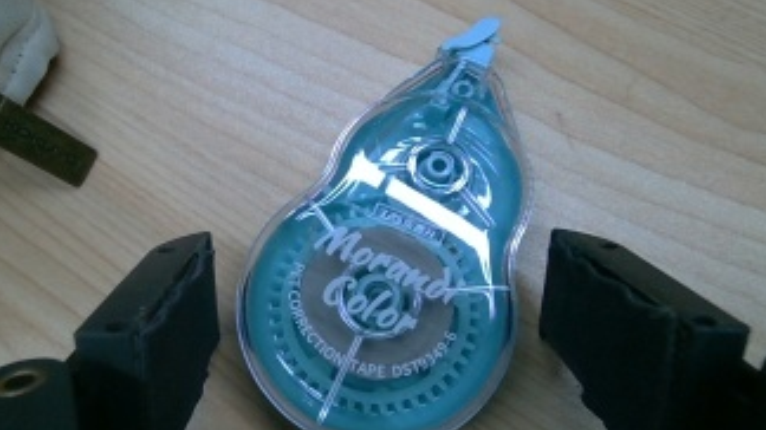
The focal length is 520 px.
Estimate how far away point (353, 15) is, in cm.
13.0
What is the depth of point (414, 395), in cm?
9.0
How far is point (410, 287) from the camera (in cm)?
9.2
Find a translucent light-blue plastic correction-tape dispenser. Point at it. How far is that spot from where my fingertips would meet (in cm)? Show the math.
Where the fingertips would meet: pixel (375, 256), depth ≈ 11.2 cm
Translucent light-blue plastic correction-tape dispenser: pixel (379, 315), depth ≈ 9.0 cm
Forward = object depth − fingertip depth = 9.0 − 11.2 = -2.2 cm
Right of the fingertips ≈ -0.1 cm
Down from the fingertips ≈ 0.9 cm
Distance = √(forward² + right² + down²) = √((-2.2)² + (-0.1)² + 0.9²) = 2.4 cm
